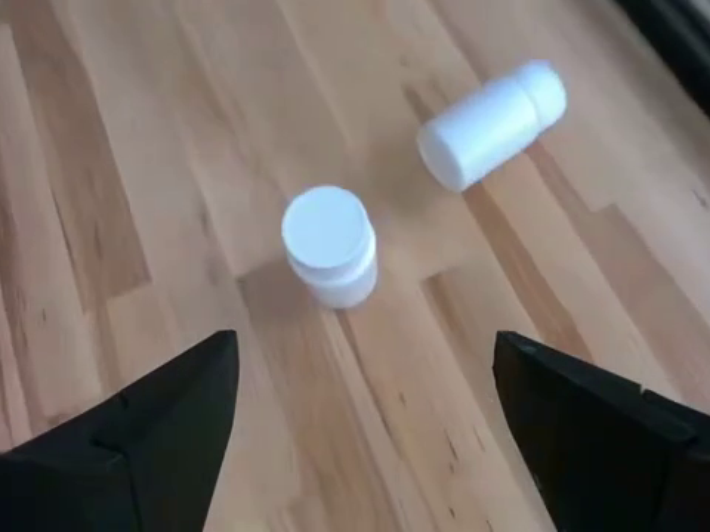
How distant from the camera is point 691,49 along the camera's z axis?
0.890ft

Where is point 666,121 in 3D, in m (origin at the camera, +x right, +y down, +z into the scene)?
(0.173, -0.080, 0.274)

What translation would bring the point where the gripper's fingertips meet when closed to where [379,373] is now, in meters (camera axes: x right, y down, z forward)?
(0.008, 0.036, 0.135)

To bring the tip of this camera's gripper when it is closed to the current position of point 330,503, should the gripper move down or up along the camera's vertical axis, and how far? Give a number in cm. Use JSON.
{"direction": "down", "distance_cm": 9.5}

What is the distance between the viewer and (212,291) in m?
0.262

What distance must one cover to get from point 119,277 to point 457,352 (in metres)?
0.192

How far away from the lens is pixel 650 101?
279mm

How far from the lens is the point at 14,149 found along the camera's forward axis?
297mm

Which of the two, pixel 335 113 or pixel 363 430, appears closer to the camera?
pixel 363 430

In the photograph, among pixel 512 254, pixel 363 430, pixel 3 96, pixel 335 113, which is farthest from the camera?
pixel 3 96

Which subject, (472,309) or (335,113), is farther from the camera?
(335,113)

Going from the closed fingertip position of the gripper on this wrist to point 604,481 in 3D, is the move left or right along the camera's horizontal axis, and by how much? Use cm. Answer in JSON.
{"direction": "right", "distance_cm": 3.3}

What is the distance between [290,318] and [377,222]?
0.234ft

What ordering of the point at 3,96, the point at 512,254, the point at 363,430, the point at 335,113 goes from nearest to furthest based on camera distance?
the point at 363,430
the point at 512,254
the point at 335,113
the point at 3,96

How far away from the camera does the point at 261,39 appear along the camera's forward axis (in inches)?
12.14

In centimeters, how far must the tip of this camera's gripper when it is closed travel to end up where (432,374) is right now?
14.2

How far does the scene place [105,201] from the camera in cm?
28.2

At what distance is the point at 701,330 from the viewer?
0.242 meters

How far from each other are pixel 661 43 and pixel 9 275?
405 millimetres

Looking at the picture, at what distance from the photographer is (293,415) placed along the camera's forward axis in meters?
0.241

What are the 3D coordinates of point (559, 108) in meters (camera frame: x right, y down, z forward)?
(0.104, -0.080, 0.250)

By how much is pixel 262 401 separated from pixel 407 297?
0.303ft

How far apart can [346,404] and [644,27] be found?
27.7 cm

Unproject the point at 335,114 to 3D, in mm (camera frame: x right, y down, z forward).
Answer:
(-12, -91, 289)

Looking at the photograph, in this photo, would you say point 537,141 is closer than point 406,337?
No

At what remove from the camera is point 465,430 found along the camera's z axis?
23.5 centimetres

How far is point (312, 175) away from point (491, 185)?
0.101 meters
